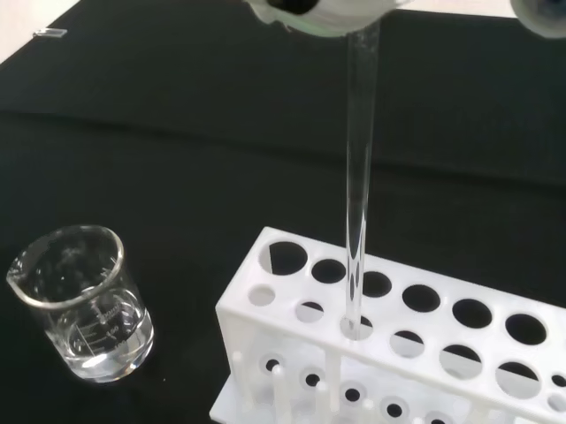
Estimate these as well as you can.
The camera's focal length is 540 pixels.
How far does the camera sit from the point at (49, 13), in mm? Approximately 835 mm
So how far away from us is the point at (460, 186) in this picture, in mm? Approximately 506 mm
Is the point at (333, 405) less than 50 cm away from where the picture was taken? Yes
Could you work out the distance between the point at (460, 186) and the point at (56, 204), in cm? Approximately 38.4 cm
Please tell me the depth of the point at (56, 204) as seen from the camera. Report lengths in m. Approximately 0.523 m
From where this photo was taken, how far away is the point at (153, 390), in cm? Approximately 37.9 cm
